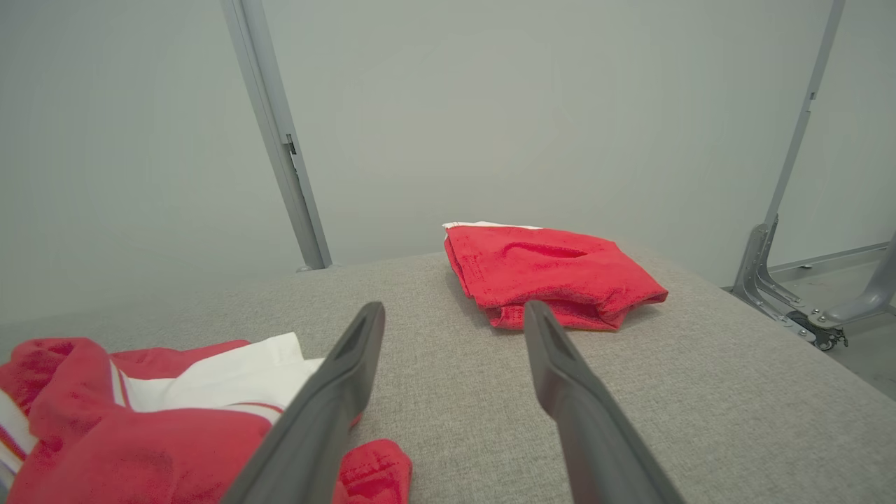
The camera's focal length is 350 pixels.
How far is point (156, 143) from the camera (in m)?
0.60
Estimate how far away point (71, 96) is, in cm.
54.6
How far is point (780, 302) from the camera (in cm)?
77.5
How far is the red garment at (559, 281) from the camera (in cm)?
28.6
